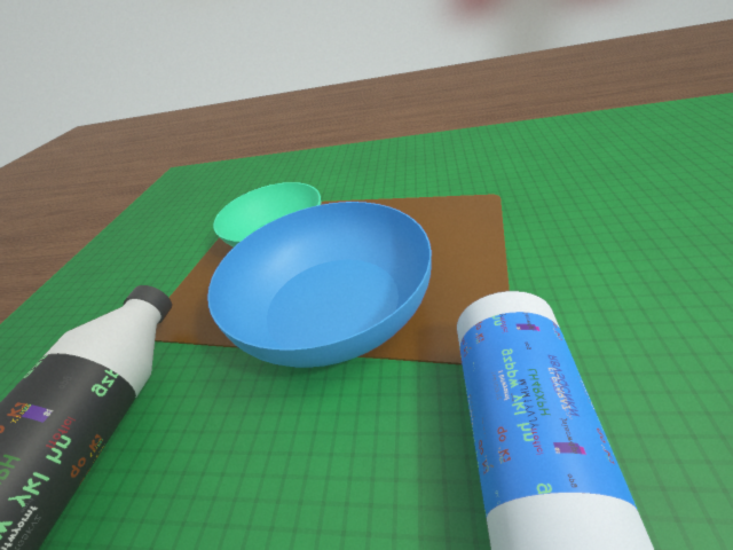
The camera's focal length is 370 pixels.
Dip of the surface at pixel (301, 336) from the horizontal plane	0 degrees
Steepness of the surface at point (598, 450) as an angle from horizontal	36 degrees
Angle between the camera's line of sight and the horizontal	40 degrees
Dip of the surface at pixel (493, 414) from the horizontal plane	46 degrees
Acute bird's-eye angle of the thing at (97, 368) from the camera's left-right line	83 degrees
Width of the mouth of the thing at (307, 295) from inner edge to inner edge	15.4 cm
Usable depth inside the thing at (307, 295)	4.2 cm
